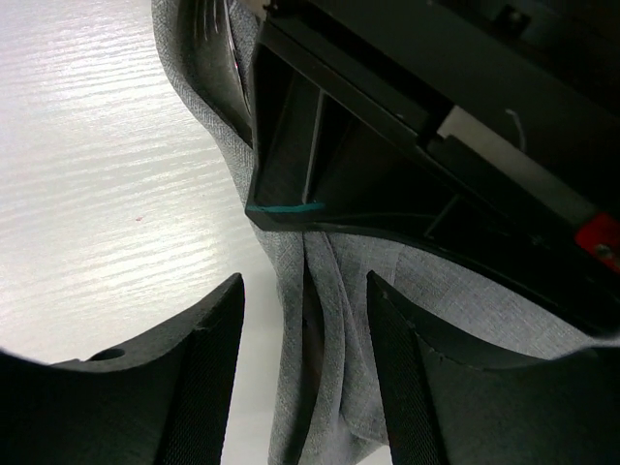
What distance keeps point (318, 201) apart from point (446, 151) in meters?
0.057

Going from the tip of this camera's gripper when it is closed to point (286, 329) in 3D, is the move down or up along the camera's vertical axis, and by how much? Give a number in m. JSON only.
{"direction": "down", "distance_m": 0.021}

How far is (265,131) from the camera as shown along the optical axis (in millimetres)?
119

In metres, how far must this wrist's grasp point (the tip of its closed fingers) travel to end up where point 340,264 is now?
0.028

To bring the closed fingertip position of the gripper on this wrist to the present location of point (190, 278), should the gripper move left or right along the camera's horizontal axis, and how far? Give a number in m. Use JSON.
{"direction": "left", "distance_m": 0.052}

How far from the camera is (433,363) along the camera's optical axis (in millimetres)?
75

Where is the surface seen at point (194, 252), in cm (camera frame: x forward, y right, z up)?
(17.1, -5.1, -0.9)

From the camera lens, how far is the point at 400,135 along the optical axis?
7.4 centimetres

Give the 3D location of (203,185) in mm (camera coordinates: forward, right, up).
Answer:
(165, -46, 21)

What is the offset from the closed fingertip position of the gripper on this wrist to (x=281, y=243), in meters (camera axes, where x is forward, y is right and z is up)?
(0.009, -0.009, 0.016)

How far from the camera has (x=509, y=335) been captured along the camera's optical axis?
18.4 cm

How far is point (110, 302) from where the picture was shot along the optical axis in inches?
6.77

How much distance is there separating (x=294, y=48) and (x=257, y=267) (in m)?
0.110

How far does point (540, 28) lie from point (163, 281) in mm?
162

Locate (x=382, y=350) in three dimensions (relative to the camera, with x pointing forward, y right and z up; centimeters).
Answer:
(12.5, 2.5, -3.9)

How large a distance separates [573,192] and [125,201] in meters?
0.161

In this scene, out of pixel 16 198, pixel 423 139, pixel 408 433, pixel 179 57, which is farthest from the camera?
pixel 16 198

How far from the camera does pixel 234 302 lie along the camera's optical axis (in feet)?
0.447

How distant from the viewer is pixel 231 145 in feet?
0.470

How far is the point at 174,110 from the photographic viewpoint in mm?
158

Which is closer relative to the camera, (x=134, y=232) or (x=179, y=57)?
(x=179, y=57)

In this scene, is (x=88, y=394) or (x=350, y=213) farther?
(x=350, y=213)

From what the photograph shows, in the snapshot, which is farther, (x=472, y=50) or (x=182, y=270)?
(x=182, y=270)

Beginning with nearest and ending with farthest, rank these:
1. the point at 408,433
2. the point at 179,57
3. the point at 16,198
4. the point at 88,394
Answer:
the point at 88,394 < the point at 408,433 < the point at 179,57 < the point at 16,198

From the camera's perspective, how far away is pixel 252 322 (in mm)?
179

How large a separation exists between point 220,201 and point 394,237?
93mm

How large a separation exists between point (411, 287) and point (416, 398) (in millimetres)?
98
